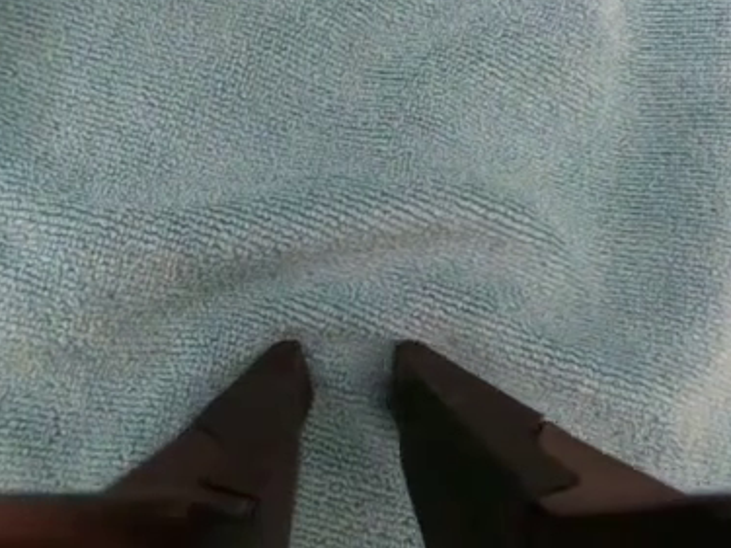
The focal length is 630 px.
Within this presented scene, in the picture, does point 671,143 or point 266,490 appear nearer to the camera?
point 266,490

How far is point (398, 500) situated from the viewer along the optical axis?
0.106m

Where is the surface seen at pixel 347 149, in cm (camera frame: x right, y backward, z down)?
(-0.3, -11.0, -2.2)

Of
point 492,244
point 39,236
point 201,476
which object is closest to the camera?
point 201,476

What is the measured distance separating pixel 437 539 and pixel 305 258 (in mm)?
47

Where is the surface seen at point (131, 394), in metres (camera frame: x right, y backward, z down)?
(-0.036, -0.095, 0.019)

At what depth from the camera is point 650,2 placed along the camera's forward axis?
0.132m

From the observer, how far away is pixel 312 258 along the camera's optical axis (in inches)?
4.14

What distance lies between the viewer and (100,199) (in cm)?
9.5

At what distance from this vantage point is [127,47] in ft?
0.331

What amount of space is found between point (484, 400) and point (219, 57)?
0.070 metres

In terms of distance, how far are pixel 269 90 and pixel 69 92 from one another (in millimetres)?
33

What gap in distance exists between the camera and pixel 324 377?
0.104m

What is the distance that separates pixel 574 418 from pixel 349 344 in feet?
0.150

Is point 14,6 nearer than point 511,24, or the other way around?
point 14,6

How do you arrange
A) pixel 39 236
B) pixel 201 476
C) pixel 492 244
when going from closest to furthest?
pixel 201 476 < pixel 39 236 < pixel 492 244

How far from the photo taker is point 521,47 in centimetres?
12.1

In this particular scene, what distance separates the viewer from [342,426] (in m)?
0.104

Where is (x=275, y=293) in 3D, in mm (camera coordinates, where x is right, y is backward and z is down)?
(-15, -103, 3)

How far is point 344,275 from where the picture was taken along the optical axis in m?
0.106

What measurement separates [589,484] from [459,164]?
0.065 meters

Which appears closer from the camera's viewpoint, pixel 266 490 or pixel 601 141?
pixel 266 490

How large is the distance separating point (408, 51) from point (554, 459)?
0.253 feet
